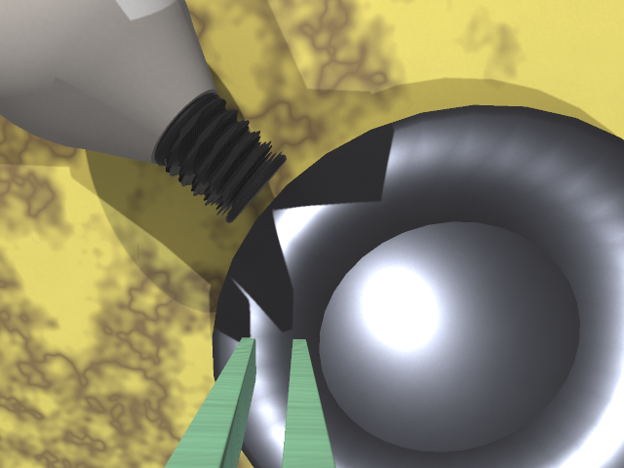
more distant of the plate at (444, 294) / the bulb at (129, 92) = plate
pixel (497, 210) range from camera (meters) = 0.13
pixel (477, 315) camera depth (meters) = 0.14
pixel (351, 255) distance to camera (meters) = 0.13
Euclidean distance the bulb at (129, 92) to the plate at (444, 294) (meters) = 0.12
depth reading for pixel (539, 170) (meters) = 0.12
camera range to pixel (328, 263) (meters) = 0.13
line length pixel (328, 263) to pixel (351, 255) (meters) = 0.01
